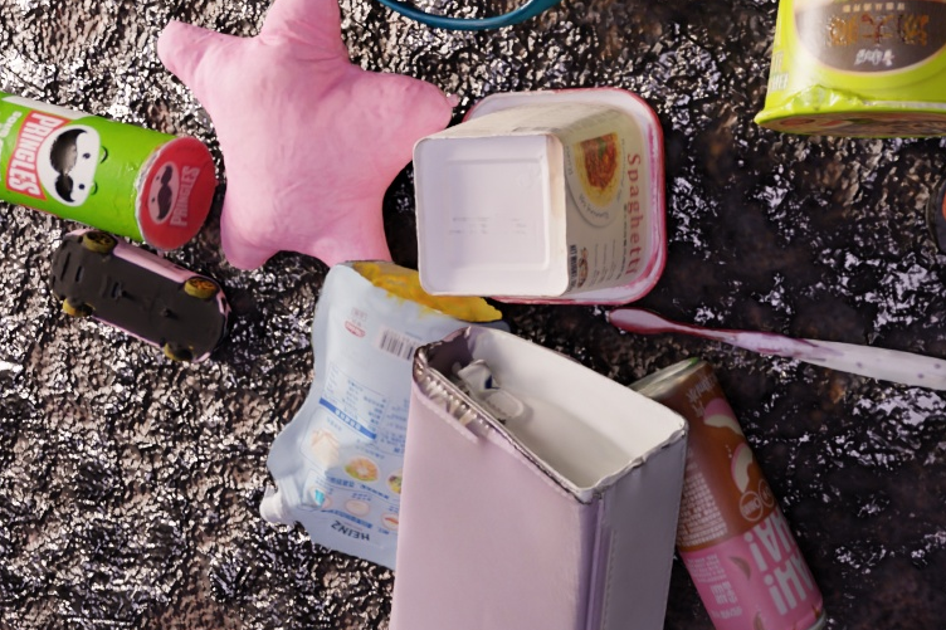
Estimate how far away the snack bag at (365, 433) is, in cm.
66.2
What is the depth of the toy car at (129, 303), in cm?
73.1
